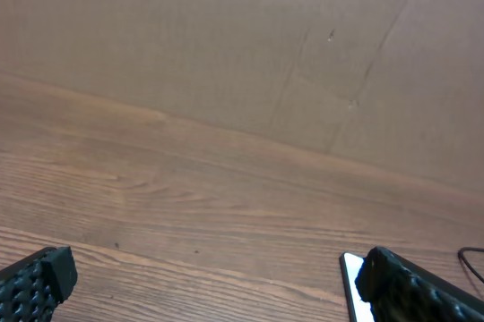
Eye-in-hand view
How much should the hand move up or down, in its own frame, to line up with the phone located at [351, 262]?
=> Down by 192 mm.
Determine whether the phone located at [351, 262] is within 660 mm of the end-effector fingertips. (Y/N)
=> Y.
